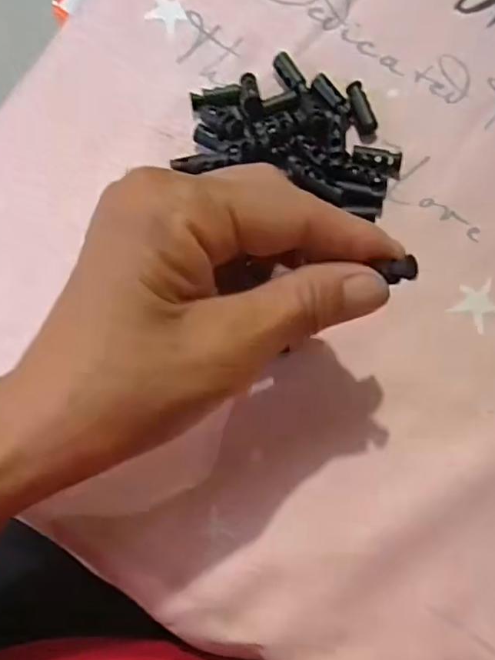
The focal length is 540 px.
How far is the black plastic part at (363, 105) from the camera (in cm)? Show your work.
Edge pixels: (349, 84), (371, 136)
True size ≈ 2.8 cm
Apparent size = √((371 - 349)² + (136 - 84)²) = 56 px
Depth = focal length · true size / apparent size = 540 · 2.8 / 56 = 27.0 cm
